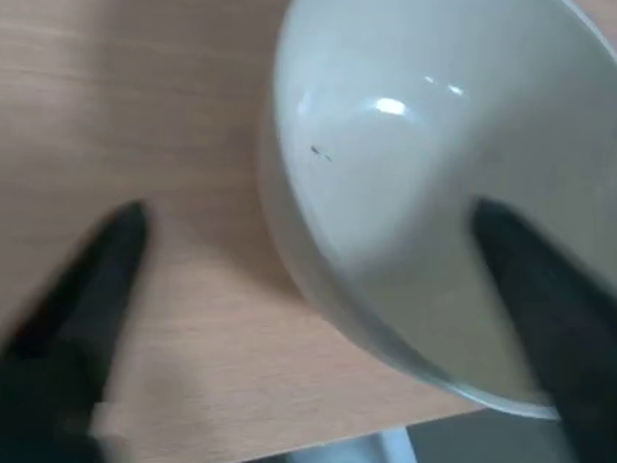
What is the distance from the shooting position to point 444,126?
0.19 m

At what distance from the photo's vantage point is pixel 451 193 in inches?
7.42

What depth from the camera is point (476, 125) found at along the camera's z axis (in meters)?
0.19

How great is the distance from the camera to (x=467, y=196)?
0.620ft

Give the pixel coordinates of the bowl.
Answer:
(468, 214)
